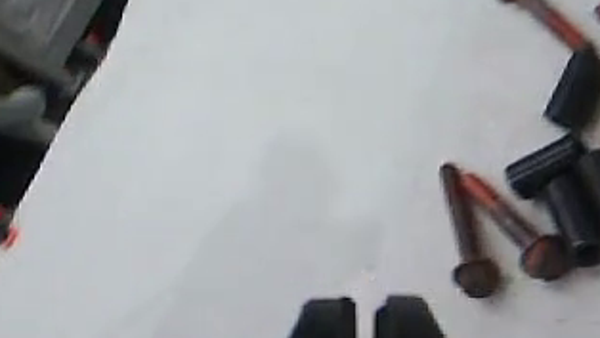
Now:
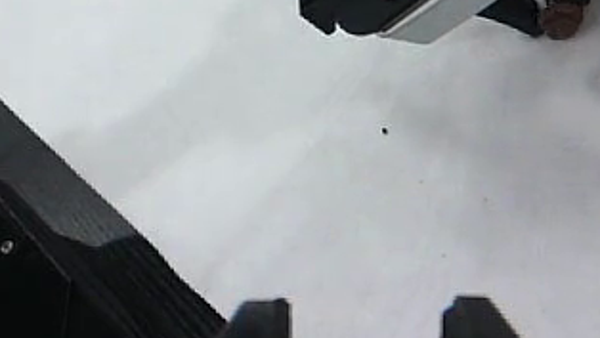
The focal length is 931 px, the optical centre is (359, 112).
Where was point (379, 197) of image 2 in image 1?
out of view
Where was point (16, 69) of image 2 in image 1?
out of view
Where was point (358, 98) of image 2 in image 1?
out of view
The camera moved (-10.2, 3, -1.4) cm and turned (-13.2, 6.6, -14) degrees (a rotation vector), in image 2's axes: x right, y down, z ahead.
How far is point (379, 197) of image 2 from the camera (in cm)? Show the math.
Match in image 1: out of view, so can't triangulate
Depth ~ 44.6 cm
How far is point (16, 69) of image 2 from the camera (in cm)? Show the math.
Match in image 1: out of view, so can't triangulate
Depth ~ 63.6 cm
